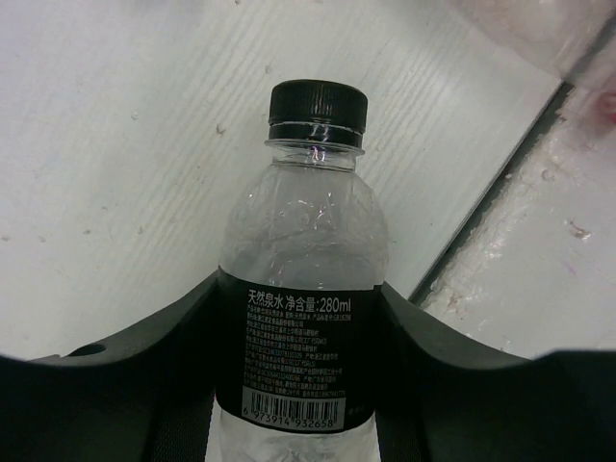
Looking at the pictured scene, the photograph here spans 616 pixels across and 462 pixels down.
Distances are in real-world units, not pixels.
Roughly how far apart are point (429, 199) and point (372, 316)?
7.9 centimetres

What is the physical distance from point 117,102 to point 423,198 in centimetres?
13.5

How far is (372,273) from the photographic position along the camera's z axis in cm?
11.0

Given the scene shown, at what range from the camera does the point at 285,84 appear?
0.107m

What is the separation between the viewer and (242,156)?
0.159m

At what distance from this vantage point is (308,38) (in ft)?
0.490

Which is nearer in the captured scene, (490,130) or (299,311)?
(299,311)

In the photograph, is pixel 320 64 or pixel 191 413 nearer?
pixel 191 413

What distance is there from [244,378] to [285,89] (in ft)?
0.268

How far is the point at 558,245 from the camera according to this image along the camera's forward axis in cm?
17.3

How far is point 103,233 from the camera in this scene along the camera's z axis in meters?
0.164

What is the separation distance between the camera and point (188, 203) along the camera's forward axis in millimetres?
163

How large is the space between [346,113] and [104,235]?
0.122m

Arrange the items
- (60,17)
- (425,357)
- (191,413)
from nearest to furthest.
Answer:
(425,357) → (191,413) → (60,17)

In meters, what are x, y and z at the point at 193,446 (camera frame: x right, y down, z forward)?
(-0.030, 0.053, 0.093)

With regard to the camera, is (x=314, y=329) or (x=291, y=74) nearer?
(x=314, y=329)

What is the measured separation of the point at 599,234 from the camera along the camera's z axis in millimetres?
172

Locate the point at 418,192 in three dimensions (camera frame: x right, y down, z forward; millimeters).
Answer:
(46, -18, 167)

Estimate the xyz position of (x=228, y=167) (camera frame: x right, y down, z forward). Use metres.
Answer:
(-0.037, -0.028, 0.160)

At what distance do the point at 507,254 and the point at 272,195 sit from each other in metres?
0.122

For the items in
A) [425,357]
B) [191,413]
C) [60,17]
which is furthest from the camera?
[60,17]

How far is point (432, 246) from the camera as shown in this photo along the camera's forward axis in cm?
17.3
